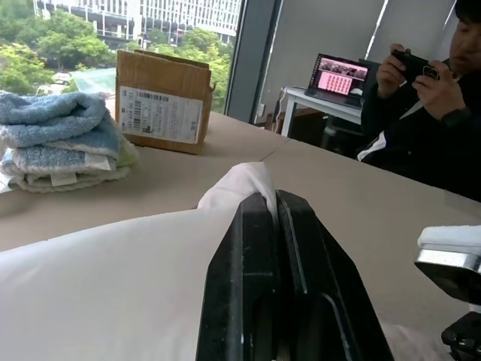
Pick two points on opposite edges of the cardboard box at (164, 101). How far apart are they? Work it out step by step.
True size ≈ 13.8 cm
Edge pixels: (116, 94), (210, 109)
Size in pixels = √((210 - 116)² + (109 - 94)²) = 95 px
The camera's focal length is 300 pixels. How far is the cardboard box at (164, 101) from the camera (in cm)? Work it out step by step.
Depth = focal length · true size / size in pixels = 300 · 13.8 / 95 = 43.6 cm
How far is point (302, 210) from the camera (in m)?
0.077
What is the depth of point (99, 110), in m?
0.328
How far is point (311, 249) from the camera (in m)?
0.065
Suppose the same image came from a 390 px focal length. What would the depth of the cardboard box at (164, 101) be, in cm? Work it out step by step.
Depth = focal length · true size / size in pixels = 390 · 13.8 / 95 = 56.7 cm
